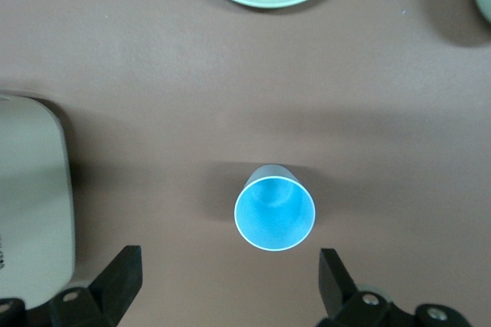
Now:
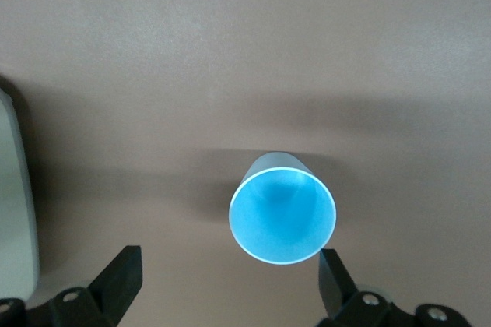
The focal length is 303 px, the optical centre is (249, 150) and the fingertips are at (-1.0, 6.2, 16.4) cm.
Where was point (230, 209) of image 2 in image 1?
[235, 209]
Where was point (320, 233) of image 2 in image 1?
[303, 228]
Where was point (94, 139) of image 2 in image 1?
[124, 152]
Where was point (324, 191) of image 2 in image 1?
[308, 197]
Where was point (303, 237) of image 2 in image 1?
[292, 231]
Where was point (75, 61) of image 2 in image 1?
[112, 92]
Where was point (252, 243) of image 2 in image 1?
[253, 235]
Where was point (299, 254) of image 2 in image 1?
[288, 243]
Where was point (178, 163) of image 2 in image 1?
[192, 172]
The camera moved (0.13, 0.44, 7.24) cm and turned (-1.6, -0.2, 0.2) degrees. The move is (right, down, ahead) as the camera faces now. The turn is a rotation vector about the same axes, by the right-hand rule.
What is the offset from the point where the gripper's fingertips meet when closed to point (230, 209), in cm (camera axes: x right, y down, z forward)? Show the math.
In image 1: (235, 209)
Lens distortion: small
Without the rotation = (235, 209) rotated by (1.6, 0.2, -0.2) degrees = (236, 200)
Parallax in y = 200 - 209 = -9 px, too small to triangulate
Estimated depth ≈ 21.8 cm
Right of the camera = (x - centre x) * depth / focal length = (230 - 249) * 21.8 / 303 = -1.4 cm
Down from the camera = (y - centre y) * depth / focal length = (209 - 150) * 21.8 / 303 = 4.2 cm
From the fingertips = (right, down, depth) - fingertips = (-1.4, 4.2, 21.8) - (-1.0, 6.2, 16.4) = (-0.4, -2.0, 5.4) cm
Would the fingertips close on that exact spot? no
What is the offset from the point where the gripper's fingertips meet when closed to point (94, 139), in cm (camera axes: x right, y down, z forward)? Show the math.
In image 1: (124, 152)
Lens distortion: small
Without the rotation = (124, 152) rotated by (1.6, 0.2, -0.2) degrees = (125, 144)
Parallax in x = 125 - 94 = 31 px
Pixels from centre = 125 - 249 = -124 px
Depth = (focal length * move right - pixels from centre * move ahead) / parallax = (303 * 0.13 - (-124) * 7.24) / 31 = (39.39 - (-897.76)) / 31 = 937.15 / 31 = 30.2 cm
Right of the camera ≈ -15.6 cm
Down from the camera ≈ -1.1 cm
From the fingertips = (right, down, depth) - fingertips = (-15.6, -1.1, 30.2) - (-1.0, 6.2, 16.4) = (-14.6, -7.3, 13.8) cm
Would the fingertips close on that exact spot? no
